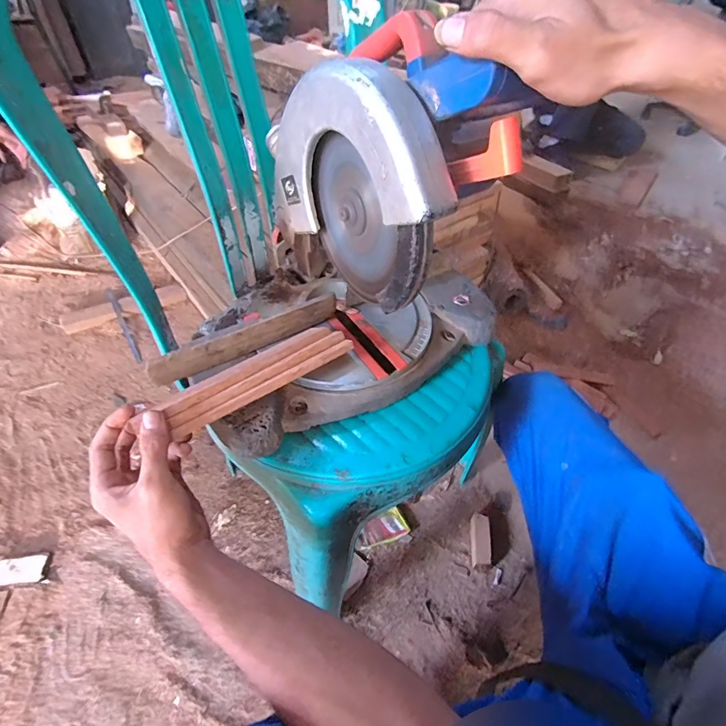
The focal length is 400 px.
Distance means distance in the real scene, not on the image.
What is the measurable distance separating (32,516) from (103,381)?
1.304ft

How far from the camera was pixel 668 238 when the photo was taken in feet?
5.935

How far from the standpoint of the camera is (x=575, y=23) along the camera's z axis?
0.723ft

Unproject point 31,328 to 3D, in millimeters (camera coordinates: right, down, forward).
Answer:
(-1087, -112, 1316)

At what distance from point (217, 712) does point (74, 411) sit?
830 mm

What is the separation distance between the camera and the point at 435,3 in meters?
1.105

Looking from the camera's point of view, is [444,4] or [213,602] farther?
[444,4]

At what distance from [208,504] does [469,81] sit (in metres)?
0.874

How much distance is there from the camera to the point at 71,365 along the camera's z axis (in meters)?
1.213

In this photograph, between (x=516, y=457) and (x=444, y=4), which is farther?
(x=444, y=4)

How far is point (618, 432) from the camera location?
105.0 centimetres

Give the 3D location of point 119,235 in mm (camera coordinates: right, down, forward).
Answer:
(-239, -126, 394)

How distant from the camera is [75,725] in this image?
2.160 ft

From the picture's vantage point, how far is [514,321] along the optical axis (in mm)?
1358

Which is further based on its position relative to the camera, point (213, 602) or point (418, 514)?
point (418, 514)

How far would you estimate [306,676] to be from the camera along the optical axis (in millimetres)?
295

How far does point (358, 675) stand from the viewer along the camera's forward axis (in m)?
0.299

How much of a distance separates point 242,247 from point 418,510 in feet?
2.086

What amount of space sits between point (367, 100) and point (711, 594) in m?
0.587

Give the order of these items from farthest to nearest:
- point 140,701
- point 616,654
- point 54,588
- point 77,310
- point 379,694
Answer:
point 77,310
point 54,588
point 140,701
point 616,654
point 379,694

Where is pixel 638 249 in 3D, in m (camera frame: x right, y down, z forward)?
(1.189, -0.489, 1.734)

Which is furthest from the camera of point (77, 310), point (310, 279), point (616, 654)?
point (77, 310)

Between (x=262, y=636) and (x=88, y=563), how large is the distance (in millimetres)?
721
